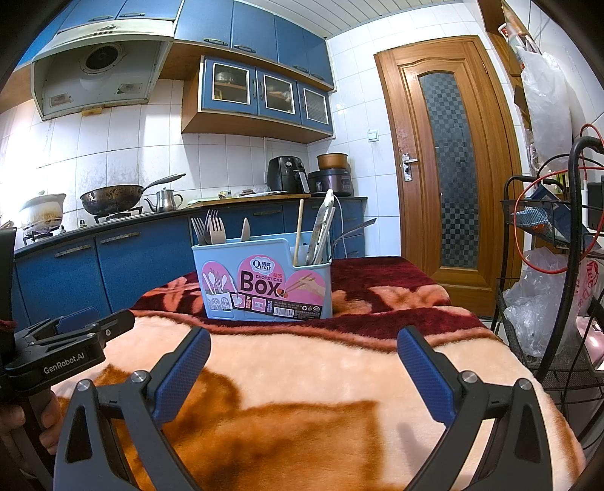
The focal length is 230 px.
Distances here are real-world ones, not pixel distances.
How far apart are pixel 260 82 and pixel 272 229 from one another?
38.77 inches

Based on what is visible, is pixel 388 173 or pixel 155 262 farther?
pixel 388 173

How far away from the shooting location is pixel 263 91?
3.743 ft

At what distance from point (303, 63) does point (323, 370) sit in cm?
186.2

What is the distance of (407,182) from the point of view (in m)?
1.290

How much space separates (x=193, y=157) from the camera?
1.212 metres

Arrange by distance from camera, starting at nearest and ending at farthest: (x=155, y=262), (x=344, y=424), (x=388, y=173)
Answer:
(x=344, y=424), (x=155, y=262), (x=388, y=173)

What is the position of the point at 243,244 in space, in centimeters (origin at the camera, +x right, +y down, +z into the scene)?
(-7.3, -2.1, 27.9)

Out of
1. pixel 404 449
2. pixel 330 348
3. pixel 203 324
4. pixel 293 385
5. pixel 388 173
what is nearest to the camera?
pixel 404 449

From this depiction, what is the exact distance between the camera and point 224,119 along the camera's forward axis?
109.3 cm

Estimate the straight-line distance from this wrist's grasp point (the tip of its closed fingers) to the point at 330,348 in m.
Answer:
0.110

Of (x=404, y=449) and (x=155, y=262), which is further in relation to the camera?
(x=155, y=262)

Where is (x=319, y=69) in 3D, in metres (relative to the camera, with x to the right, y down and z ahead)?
(0.135, -1.518, 1.352)

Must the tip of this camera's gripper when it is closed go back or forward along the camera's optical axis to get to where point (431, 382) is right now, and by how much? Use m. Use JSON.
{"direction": "back", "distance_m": 0.061}

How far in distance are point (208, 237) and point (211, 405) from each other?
257mm

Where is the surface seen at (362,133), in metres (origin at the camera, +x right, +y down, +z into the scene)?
(0.446, -0.954, 1.489)

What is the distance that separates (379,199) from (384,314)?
1.449m

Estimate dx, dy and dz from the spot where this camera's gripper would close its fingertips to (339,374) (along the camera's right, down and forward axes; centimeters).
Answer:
(3.1, 6.0, 5.2)

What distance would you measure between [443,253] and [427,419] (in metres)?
1.411

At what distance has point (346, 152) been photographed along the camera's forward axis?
1.635 meters

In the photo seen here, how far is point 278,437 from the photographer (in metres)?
0.120

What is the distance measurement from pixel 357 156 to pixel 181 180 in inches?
48.94

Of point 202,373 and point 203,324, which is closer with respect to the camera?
point 202,373

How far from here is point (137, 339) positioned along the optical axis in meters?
0.245

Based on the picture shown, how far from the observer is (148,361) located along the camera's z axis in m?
0.202

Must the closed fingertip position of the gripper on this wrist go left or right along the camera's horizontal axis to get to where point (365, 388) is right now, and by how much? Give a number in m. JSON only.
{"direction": "right", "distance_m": 0.049}

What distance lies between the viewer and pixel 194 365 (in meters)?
0.088
